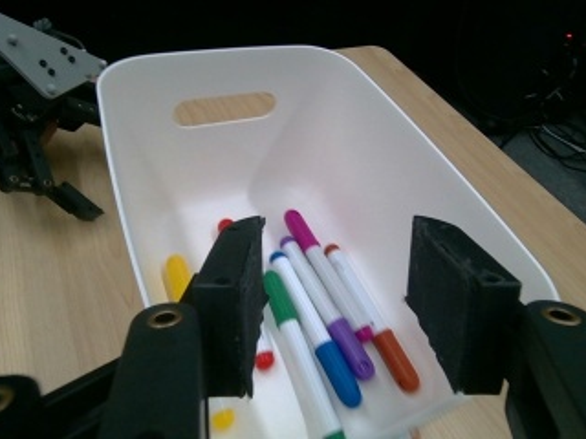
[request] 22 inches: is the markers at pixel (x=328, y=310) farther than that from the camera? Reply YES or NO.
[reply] NO.
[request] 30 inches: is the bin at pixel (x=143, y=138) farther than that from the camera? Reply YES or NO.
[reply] NO.
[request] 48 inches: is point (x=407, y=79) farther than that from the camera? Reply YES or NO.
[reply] NO.
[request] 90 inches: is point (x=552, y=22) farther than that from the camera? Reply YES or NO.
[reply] NO.
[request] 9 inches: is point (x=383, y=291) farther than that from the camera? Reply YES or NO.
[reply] YES.
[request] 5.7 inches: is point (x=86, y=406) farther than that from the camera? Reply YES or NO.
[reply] NO.
